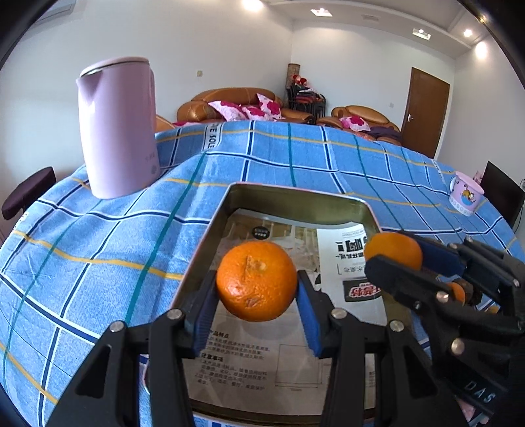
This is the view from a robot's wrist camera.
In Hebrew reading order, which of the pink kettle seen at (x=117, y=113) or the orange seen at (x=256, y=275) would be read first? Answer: The orange.
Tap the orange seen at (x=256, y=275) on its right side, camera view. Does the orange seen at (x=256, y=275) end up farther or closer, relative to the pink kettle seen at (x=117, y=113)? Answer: Closer.
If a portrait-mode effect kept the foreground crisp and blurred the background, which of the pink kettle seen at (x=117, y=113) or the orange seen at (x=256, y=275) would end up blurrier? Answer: The pink kettle.
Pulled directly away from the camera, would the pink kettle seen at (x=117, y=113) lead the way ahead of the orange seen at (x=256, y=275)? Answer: Yes.
